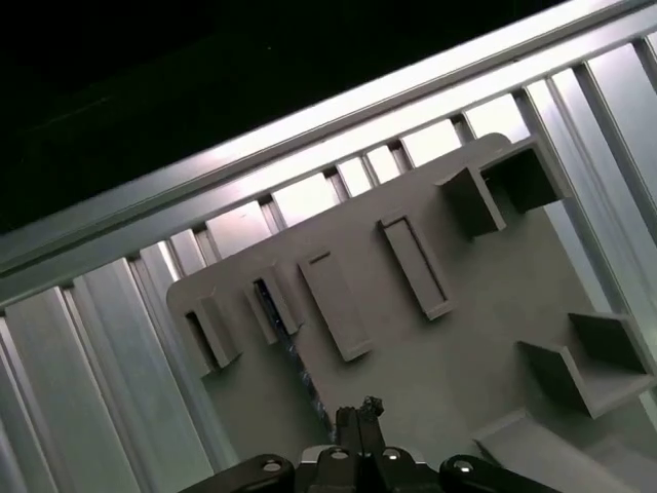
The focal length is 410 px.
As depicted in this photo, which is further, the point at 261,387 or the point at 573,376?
the point at 261,387

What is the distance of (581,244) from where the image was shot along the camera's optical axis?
23.0cm

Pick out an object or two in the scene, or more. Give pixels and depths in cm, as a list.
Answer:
- grey tray (482,297): 21.9 cm

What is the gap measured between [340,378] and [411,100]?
0.160 metres

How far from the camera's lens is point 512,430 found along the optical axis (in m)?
0.204

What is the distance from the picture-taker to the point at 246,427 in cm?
21.4

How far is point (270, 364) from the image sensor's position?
0.216 metres

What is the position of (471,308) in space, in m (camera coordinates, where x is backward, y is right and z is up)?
(-0.219, 0.078, -0.030)

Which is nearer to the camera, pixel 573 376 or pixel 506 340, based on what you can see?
pixel 573 376

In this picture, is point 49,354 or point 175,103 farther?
point 175,103

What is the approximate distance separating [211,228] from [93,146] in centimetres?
83.6

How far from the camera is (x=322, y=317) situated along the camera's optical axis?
217 millimetres

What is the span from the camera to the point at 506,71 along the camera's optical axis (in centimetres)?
23.4

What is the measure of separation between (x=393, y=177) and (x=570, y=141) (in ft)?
0.347

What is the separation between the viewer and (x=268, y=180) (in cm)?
22.7

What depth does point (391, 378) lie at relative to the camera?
21.7 cm

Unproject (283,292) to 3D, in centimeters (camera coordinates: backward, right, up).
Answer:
(-21.1, -2.2, -2.1)

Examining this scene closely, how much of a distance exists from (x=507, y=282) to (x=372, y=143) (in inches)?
4.22
